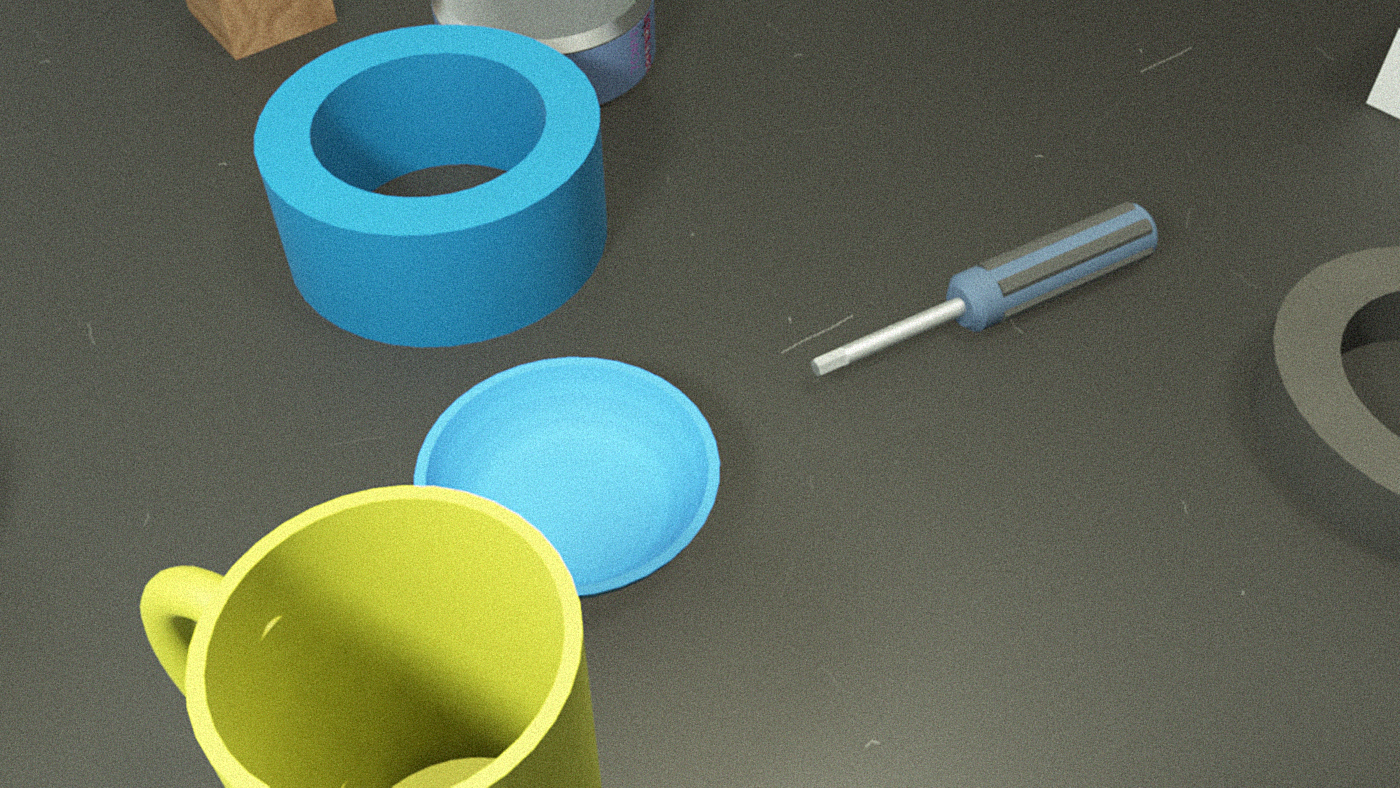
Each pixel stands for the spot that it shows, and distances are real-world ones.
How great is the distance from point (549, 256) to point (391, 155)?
9.4 cm

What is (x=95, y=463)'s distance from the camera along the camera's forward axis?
1.334 ft

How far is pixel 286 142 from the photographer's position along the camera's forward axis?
0.43 meters

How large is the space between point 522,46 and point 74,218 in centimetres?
17.1

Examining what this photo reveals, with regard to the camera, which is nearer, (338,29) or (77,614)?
(77,614)

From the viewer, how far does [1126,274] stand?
461 mm

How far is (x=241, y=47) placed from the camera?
0.54 m

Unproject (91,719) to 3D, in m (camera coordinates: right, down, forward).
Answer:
(-0.157, 0.084, 0.350)

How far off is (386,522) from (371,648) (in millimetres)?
42

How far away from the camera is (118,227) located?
0.48 metres

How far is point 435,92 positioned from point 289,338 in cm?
10.3

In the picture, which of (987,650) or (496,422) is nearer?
(987,650)

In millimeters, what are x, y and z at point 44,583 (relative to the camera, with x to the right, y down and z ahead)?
(-183, 53, 378)

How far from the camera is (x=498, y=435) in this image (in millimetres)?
401

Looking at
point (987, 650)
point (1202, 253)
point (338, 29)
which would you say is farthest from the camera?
point (338, 29)

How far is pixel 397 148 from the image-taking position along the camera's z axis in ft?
1.60

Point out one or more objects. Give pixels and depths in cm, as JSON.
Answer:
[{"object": "mug", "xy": [385, 650], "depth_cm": 29.5}]

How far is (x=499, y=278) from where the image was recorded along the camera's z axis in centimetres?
42.4
